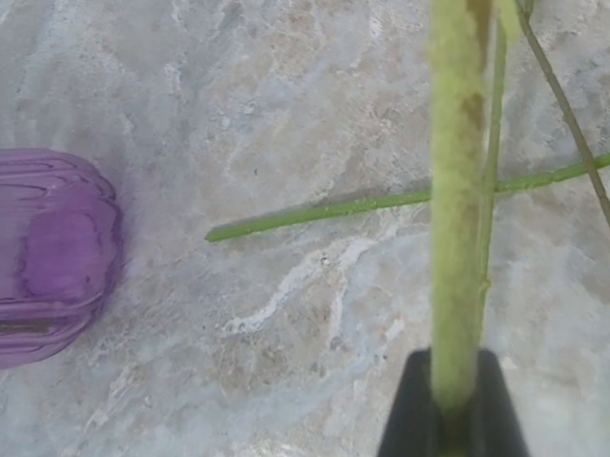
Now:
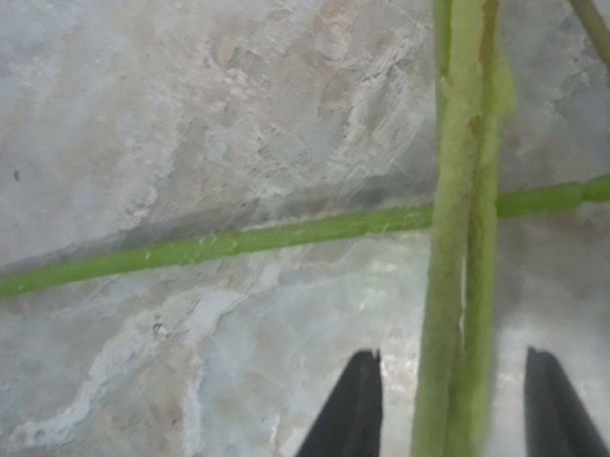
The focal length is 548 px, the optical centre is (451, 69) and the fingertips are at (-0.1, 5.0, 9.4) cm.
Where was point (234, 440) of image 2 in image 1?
[359, 328]
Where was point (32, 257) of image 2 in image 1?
[255, 215]
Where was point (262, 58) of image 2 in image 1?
[400, 114]
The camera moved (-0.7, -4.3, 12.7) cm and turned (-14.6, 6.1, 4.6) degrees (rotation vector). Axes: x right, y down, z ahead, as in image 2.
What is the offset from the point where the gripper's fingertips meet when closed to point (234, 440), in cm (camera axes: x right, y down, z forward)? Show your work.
In image 1: (359, 328)
Lens distortion: small
Without the rotation = (359, 328) rotated by (14.6, -6.1, -4.6) degrees = (322, 184)
Parallax in y = 184 − 440 = -256 px
Pixels from centre = 184 − 69 = 115 px
Depth = (focal length × move down − pixels from centre × move ahead) ÷ parallax = (548 × (-4.3) − 115 × 12.7) ÷ (-256) = (-2356.4 − 1460.5) ÷ (-256) = -3816.9 ÷ (-256) = 14.9 cm
Right of the camera ≈ -5.9 cm
Down from the camera ≈ 9.5 cm
From the fingertips = (right, down, depth) − fingertips = (-5.9, 9.5, 14.9) − (-0.1, 5.0, 9.4) = (-5.8, 4.5, 5.5) cm
Between the fingers? no
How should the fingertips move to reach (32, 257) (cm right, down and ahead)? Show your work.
In image 1: (255, 215)
Lens distortion: small
Without the rotation = (255, 215) rotated by (14.6, -6.1, -4.6) degrees = (202, 93)
Parallax in x = 202 − 32 = 170 px
Pixels from centre = 202 − 451 = -249 px
Depth = (focal length × move right − pixels from centre × move ahead) ÷ parallax = (548 × (-0.7) − (-249) × 12.7) ÷ 170 = (-383.6 − (-3162.3)) ÷ 170 = 2778.7 ÷ 170 = 16.3 cm
Right of the camera ≈ -12.4 cm
Down from the camera ≈ 5.3 cm
From the fingertips = (right, down, depth) − fingertips = (-12.4, 5.3, 16.3) − (-0.1, 5.0, 9.4) = (-12.3, 0.3, 6.9) cm
Between the fingers? no
